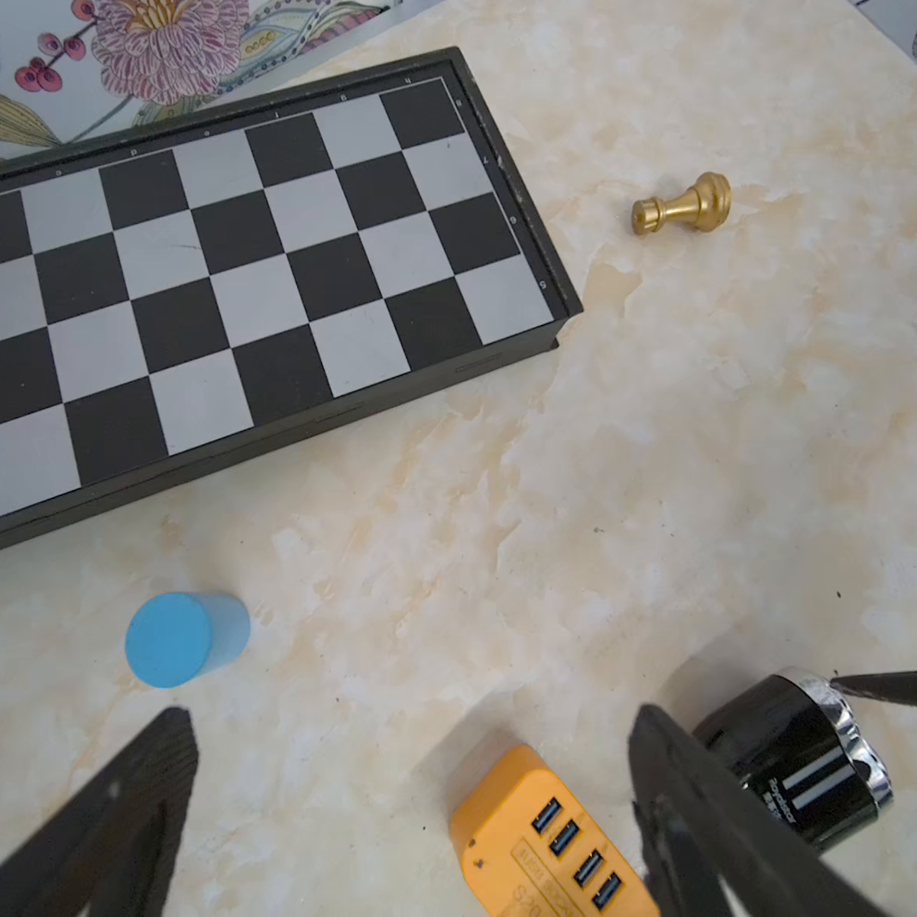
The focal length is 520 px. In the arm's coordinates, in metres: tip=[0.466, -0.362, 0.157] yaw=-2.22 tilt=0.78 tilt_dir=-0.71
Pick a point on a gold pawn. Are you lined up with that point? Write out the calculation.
Gold pawn: at (700, 208)
Spot straight below the gripper: (396, 670)
Error right in the image ≈ 0.166 m
Error up in the image ≈ 0.223 m
Image right, in the arm's axes = (cos(yaw), sin(yaw)) = (cos(-2.22), sin(-2.22)) = (-0.605, -0.797)
Image up, in the arm's axes = (-sin(yaw), cos(yaw)) = (0.797, -0.605)
Move = error right · image right + error up · image up = 0.166 · (-0.605, -0.797) + 0.223 · (0.797, -0.605) = (0.077, -0.267) m
Target = tip + move = (0.466, -0.362) + (0.077, -0.267) = (0.543, -0.629) m
Length of the move = √(0.077² + (-0.267)²) = 0.278 m
Lined up (within 0.02 m)? 0.278 ≥ 0.02, so no
